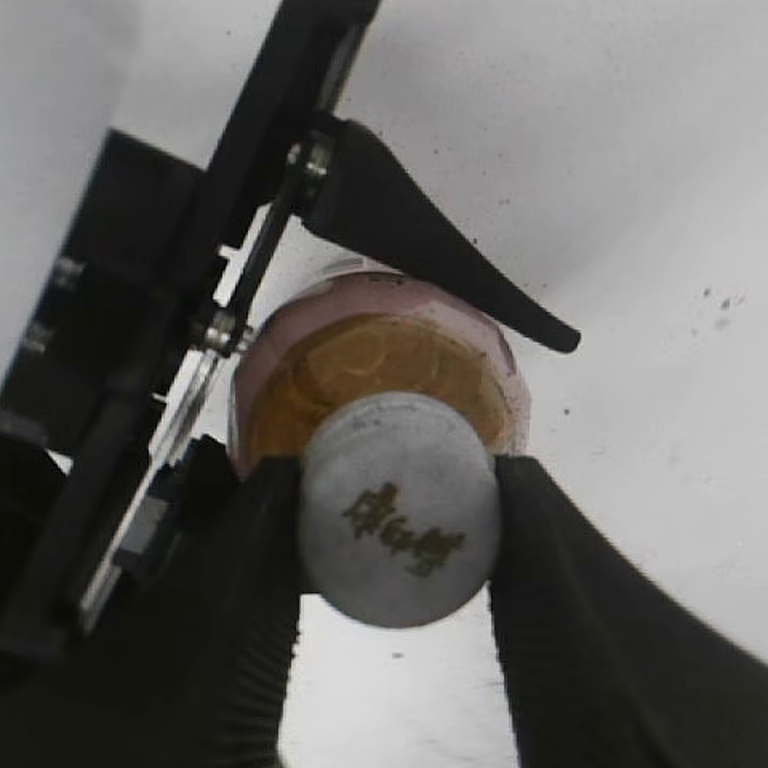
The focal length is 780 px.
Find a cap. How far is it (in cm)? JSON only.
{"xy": [400, 530], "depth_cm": 10.6}
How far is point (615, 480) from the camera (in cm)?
33.6
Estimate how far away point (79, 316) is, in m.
0.132
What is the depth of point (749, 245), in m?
0.319
